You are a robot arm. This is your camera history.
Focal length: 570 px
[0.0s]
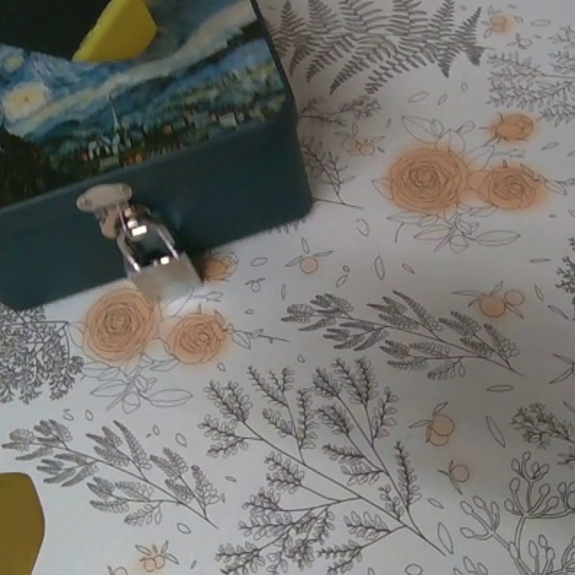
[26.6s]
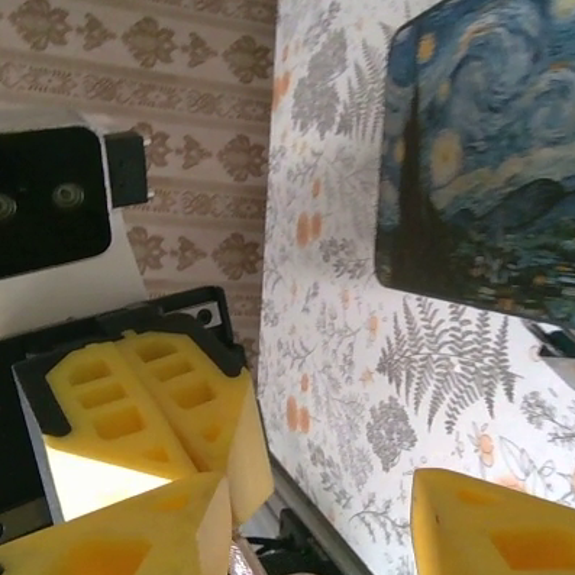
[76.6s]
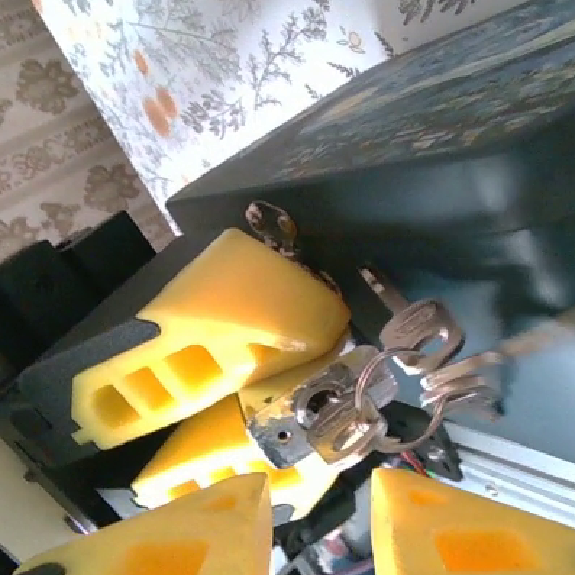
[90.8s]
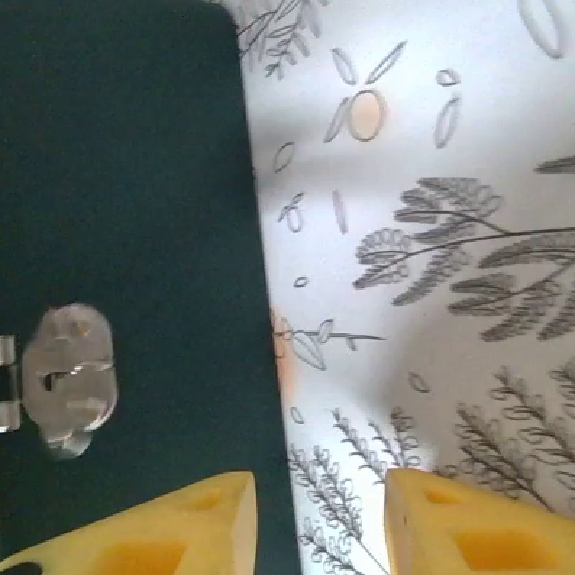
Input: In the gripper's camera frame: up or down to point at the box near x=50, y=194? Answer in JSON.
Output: {"answer": "up"}
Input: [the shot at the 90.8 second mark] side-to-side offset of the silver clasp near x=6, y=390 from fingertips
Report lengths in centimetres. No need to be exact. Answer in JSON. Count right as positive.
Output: {"right_cm": -5}
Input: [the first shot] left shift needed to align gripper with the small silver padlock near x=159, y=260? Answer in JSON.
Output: {"answer": true}
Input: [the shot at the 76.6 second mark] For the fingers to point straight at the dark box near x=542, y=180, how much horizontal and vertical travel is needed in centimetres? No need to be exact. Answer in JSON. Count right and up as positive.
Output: {"right_cm": 3, "up_cm": 5}
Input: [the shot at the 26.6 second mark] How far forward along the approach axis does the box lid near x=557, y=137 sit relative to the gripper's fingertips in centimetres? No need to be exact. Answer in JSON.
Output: {"answer_cm": 11}
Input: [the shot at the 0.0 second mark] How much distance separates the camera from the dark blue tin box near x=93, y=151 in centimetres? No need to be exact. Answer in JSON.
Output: {"answer_cm": 23}
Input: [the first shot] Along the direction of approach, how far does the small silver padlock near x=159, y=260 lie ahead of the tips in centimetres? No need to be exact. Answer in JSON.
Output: {"answer_cm": 17}
